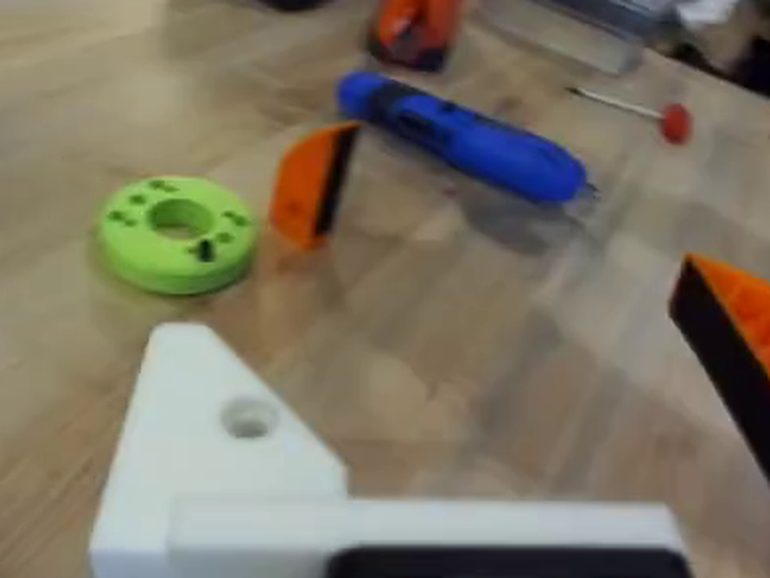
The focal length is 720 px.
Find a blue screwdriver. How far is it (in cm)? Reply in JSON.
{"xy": [491, 149], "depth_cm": 53.5}
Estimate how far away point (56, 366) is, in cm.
33.9
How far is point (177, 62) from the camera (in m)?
0.603
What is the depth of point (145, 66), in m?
0.588
